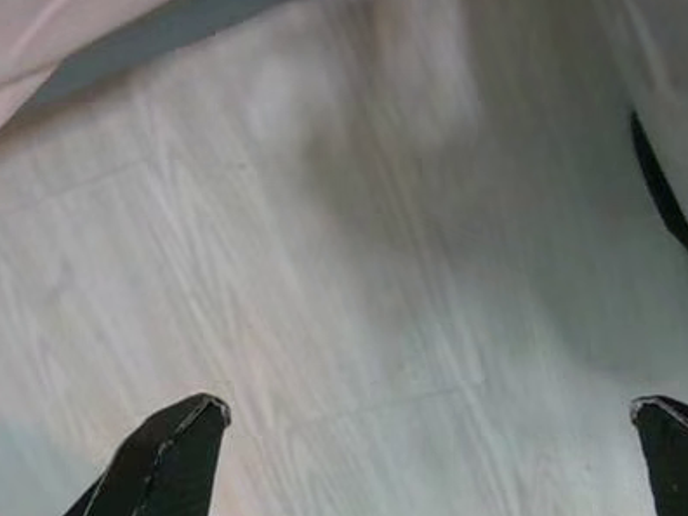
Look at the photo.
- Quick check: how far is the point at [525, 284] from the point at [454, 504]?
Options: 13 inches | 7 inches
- 7 inches
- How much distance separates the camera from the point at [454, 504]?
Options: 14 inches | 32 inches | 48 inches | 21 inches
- 21 inches
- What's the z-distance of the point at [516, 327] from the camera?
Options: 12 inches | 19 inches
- 19 inches
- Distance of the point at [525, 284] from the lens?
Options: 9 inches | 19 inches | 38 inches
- 19 inches
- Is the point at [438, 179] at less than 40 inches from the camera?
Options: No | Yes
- Yes
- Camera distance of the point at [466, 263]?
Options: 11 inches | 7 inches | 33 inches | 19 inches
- 19 inches
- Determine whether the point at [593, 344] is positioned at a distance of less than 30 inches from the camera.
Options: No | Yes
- Yes
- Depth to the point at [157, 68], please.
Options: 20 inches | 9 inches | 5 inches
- 20 inches
